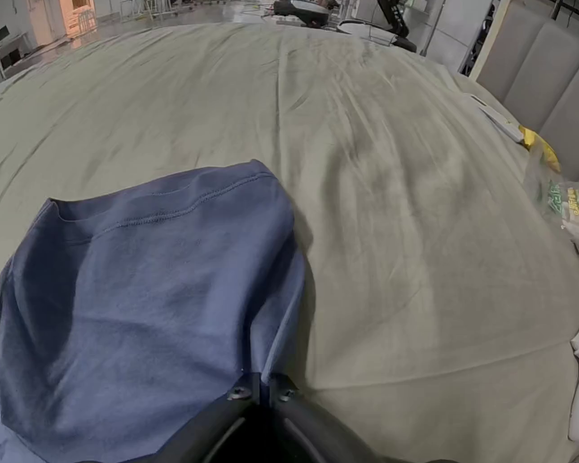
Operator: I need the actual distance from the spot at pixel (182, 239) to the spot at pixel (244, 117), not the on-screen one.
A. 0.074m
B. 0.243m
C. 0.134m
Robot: C.
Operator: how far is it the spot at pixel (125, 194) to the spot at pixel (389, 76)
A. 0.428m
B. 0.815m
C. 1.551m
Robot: A.
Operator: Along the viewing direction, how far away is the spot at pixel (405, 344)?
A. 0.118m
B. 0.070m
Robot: A.
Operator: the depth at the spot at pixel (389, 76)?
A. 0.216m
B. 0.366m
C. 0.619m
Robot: B.
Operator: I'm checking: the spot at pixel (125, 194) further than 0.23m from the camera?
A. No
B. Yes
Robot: A.
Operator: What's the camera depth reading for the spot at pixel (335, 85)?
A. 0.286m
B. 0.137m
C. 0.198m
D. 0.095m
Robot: A.
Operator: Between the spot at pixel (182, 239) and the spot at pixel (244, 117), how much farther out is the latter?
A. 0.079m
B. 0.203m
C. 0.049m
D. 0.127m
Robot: A.
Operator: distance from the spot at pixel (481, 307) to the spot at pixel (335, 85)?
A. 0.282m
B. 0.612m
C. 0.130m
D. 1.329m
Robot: A.
